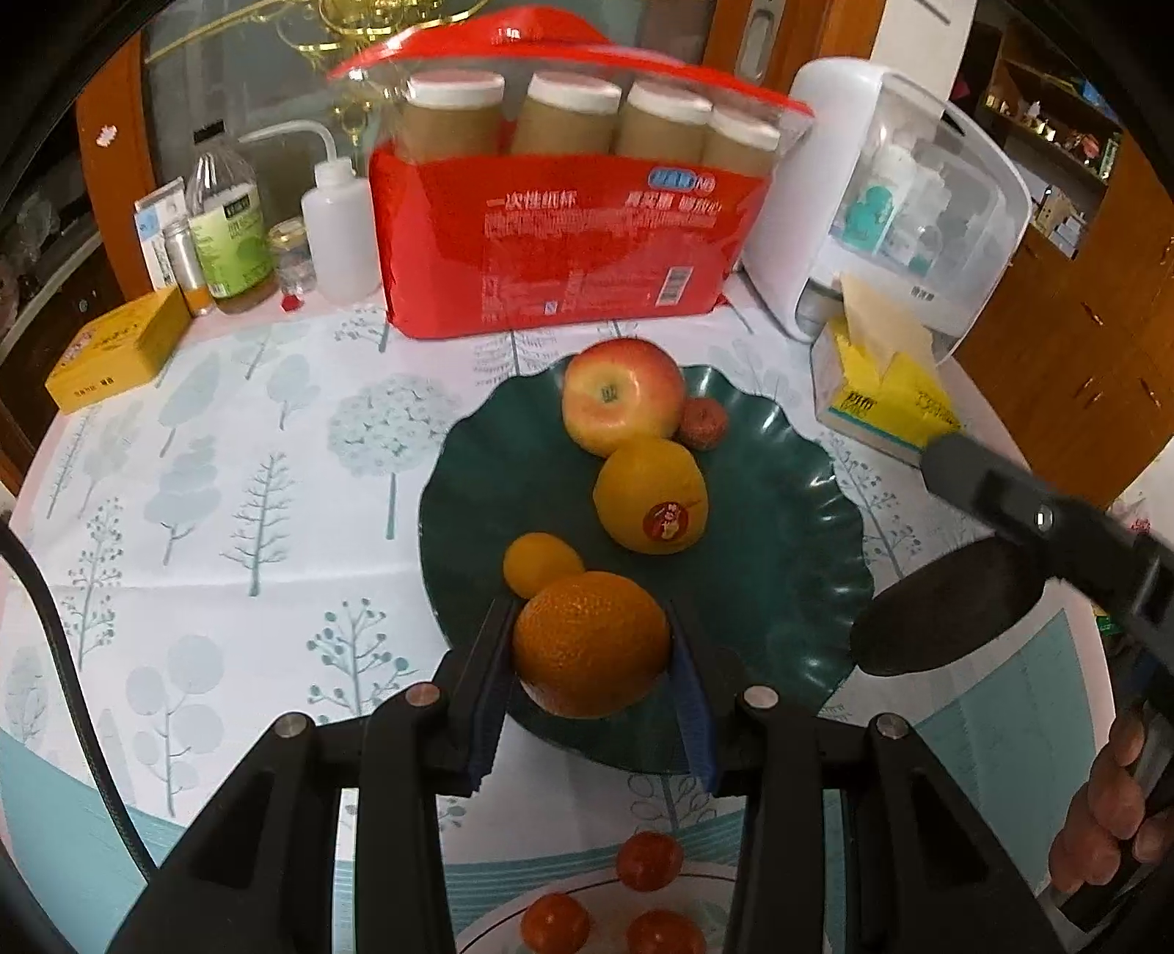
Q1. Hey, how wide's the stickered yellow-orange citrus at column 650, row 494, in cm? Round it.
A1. 5 centimetres

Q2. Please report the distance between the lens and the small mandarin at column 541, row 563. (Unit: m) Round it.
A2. 0.19 metres

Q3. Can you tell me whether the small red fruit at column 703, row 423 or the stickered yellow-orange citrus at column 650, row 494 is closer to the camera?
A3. the stickered yellow-orange citrus

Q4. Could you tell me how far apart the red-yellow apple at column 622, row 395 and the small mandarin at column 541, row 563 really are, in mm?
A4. 94 millimetres

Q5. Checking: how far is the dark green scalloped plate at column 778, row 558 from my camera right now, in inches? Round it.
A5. 9 inches

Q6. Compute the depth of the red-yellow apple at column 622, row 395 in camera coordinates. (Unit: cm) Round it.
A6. 22 centimetres

